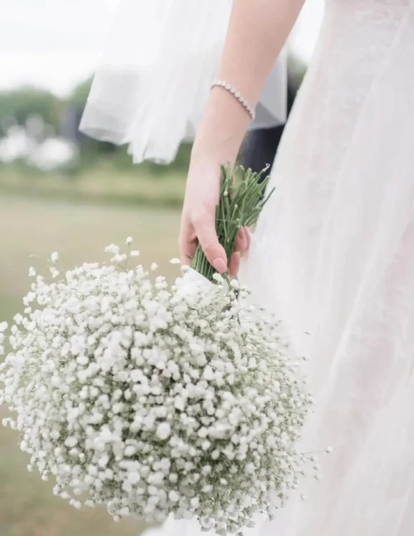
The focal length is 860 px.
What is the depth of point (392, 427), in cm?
88.9
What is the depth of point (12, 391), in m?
0.792
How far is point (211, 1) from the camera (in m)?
1.041
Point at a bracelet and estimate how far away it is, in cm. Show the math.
Position in the image: (236, 96)
Endpoints: (216, 80), (255, 114)
Apparent size = √((255 − 216)² + (114 − 80)²) = 52 px
Physical size ≈ 5.6 cm
Distance = focal length × physical size ÷ apparent size = 860 × 5.6 ÷ 52 = 92.6 cm
